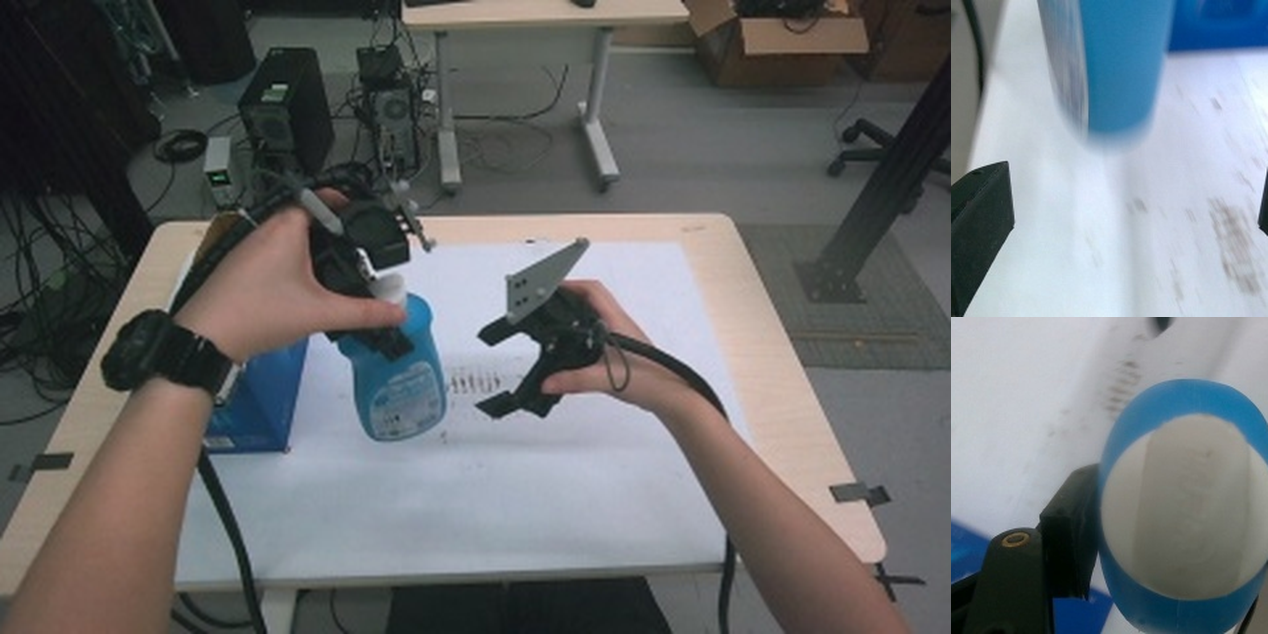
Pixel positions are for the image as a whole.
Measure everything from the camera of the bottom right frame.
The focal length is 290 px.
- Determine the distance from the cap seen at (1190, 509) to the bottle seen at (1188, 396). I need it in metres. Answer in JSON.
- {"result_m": 0.032}
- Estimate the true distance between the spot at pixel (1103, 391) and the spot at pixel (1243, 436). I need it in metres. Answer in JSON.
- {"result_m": 0.292}
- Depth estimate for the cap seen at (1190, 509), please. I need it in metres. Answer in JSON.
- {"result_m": 0.070}
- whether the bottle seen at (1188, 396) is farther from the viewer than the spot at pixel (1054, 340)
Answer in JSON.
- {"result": false}
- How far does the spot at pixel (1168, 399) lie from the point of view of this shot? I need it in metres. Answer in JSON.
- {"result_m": 0.081}
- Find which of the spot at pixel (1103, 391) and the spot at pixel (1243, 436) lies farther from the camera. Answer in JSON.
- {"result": "spot at pixel (1103, 391)"}
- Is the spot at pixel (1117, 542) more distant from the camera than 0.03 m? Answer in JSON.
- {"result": true}
